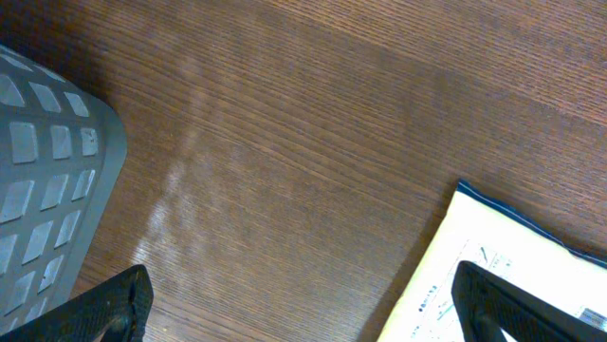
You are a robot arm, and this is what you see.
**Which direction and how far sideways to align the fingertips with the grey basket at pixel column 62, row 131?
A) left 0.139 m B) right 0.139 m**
A)

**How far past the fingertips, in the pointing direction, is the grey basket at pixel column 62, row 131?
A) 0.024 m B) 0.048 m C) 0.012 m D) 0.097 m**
D)

